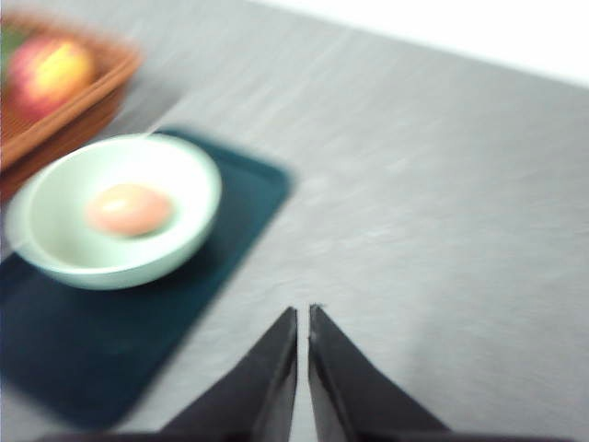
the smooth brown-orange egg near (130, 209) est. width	4.3 centimeters
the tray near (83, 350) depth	28.9 centimeters
